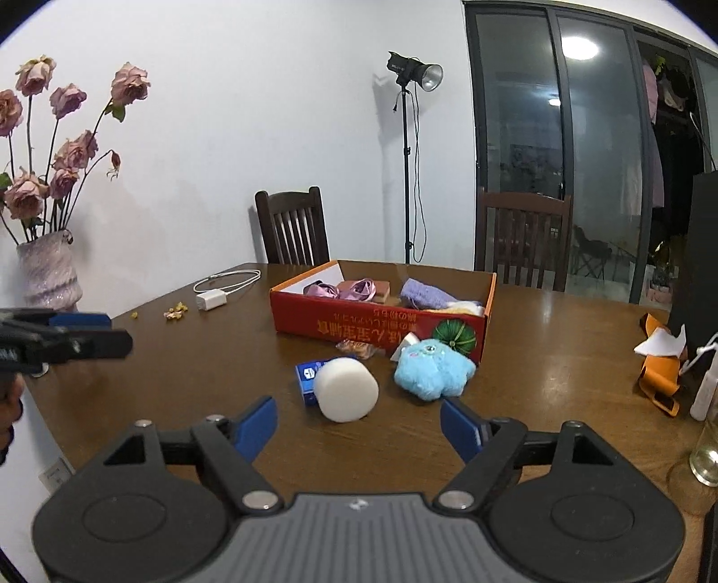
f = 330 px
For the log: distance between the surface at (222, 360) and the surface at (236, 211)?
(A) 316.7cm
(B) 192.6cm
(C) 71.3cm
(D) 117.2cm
C
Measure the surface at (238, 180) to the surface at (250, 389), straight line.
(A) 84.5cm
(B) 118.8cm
A
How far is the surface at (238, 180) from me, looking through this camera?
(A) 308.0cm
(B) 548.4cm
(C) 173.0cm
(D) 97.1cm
D
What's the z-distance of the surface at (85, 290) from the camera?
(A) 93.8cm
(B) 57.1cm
B
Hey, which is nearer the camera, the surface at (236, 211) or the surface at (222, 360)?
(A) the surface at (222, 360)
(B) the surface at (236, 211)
A
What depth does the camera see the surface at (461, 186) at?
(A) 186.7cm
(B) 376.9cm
A
